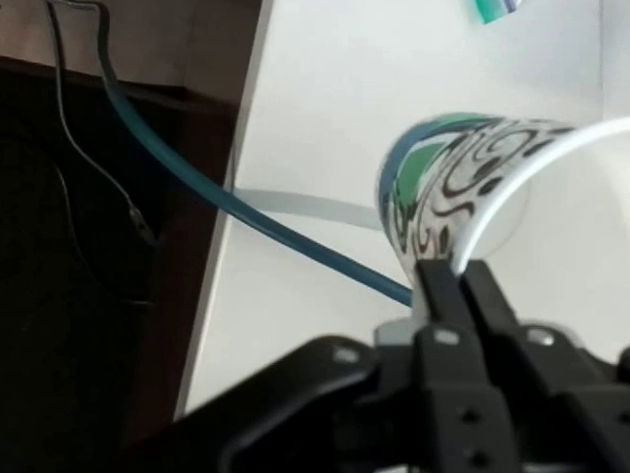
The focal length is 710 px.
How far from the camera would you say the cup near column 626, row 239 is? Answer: 20.2 cm
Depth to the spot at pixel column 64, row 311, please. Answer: 127.1 cm
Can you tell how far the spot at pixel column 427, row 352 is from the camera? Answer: 12.2 cm
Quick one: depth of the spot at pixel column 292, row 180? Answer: 34.7 cm
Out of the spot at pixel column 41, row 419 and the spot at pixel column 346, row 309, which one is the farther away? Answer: The spot at pixel column 41, row 419
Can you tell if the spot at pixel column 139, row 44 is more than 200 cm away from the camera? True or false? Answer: False
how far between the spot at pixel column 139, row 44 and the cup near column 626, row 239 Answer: 106.1 cm
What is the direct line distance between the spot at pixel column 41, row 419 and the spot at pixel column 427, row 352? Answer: 137.4 cm
